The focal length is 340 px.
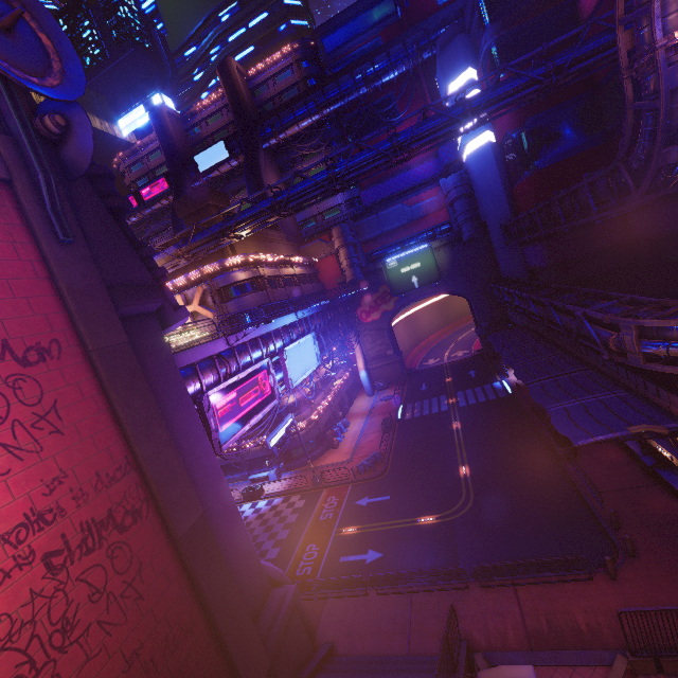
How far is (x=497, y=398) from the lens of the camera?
1428 inches

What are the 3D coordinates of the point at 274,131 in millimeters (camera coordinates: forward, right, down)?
(55406, -10475, -33850)

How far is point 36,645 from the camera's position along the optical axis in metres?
7.05

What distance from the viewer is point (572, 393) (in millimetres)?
19906

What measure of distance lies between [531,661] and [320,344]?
89.2 ft

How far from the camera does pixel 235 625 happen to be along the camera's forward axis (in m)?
11.3

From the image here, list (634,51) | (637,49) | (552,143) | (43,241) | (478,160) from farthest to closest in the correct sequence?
(478,160) > (552,143) > (634,51) > (637,49) > (43,241)

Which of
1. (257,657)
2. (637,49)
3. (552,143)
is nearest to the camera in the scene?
(257,657)

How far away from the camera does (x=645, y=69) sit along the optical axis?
43.5ft

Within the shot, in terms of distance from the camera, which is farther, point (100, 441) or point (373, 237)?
point (373, 237)

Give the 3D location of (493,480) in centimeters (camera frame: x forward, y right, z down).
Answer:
(2408, 1095, 1005)

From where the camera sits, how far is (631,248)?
1407 inches

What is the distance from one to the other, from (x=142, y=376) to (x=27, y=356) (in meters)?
2.97

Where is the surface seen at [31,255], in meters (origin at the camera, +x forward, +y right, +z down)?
(9.23, -8.38, -2.26)

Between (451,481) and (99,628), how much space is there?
75.0 feet

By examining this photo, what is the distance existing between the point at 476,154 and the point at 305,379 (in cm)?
3597

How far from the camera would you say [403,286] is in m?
50.3

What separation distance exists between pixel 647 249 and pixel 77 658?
1851 inches

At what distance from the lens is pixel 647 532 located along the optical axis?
1633 centimetres

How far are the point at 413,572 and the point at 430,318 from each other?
63.0 metres

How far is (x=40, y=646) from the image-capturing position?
7.10 metres

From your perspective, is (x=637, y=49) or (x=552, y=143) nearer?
(x=637, y=49)

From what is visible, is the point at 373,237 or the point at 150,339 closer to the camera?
the point at 150,339
